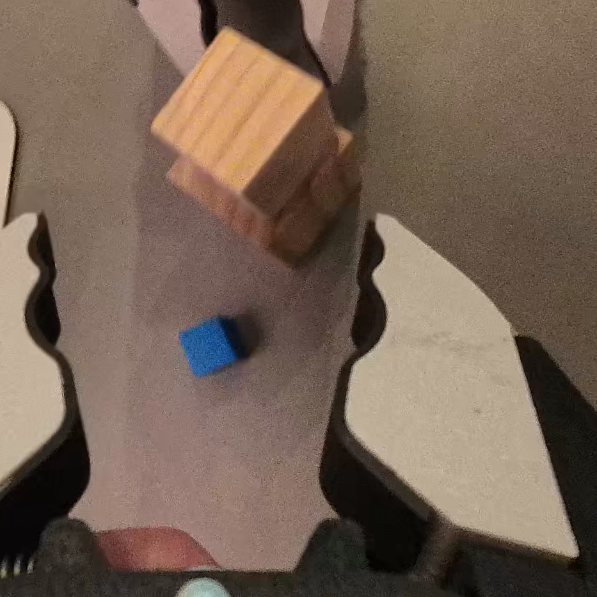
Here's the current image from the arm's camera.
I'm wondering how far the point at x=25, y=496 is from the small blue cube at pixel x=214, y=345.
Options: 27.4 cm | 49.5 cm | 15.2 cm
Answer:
15.2 cm
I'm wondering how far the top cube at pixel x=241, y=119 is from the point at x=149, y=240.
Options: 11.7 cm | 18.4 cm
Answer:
11.7 cm
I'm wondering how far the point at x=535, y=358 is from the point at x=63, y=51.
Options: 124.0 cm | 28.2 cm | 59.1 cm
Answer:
28.2 cm
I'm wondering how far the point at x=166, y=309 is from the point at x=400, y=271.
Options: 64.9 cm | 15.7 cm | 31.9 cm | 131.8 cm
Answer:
15.7 cm
